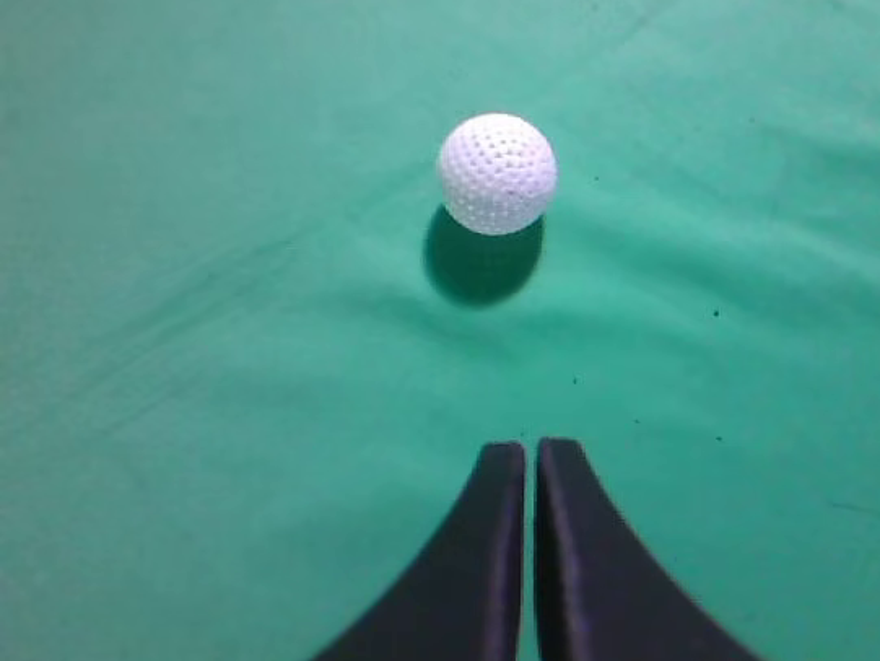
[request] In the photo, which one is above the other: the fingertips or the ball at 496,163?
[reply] the ball at 496,163
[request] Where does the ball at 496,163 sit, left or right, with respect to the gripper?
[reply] left
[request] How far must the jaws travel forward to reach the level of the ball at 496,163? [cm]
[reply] around 14.7 centimeters
